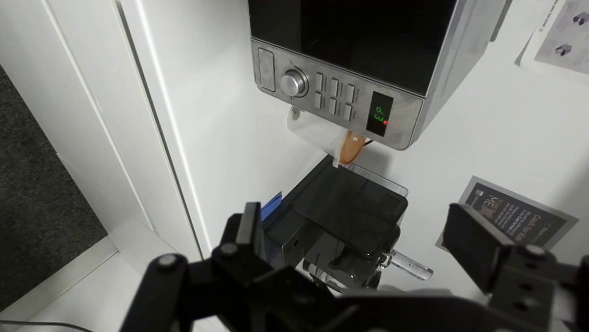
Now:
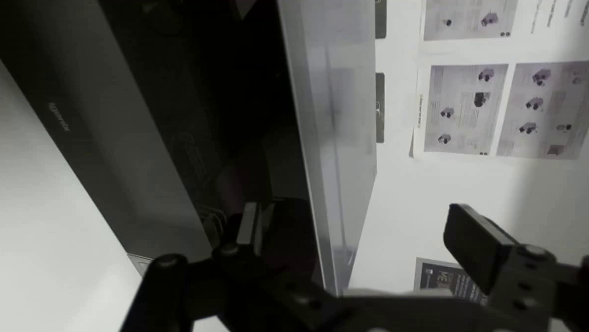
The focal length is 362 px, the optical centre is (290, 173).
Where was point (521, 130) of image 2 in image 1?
out of view
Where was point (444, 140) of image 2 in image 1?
[561, 52]
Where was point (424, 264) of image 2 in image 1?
[477, 185]
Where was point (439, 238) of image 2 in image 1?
[506, 160]
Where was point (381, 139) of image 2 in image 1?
[493, 38]
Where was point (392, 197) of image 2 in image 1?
[477, 105]
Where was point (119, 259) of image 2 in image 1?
[241, 43]
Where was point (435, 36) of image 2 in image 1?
out of view
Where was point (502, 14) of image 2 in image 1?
out of view
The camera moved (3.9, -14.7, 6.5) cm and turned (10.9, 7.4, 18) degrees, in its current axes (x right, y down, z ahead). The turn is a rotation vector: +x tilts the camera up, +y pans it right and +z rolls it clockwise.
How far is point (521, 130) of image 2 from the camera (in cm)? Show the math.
Same point in image 1: out of view, so can't triangulate
Depth ≈ 60.5 cm
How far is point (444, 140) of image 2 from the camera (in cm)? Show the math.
Same point in image 1: (561, 52)
Lens distortion: small
With the camera's turn undone = (561, 52) rotated by (-10.9, -7.4, -18) degrees = (449, 70)
Disparity in y = 70 - 140 = -70 px
Pixels from centre = 70 - 173 = -103 px
Depth = (focal length × move down - pixels from centre × move ahead) / disparity = (362 × (-14.7) - (-103) × 6.5) / (-70) = (-5321.4 - (-669.5)) / (-70) = -4651.9 / (-70) = 66.5 cm
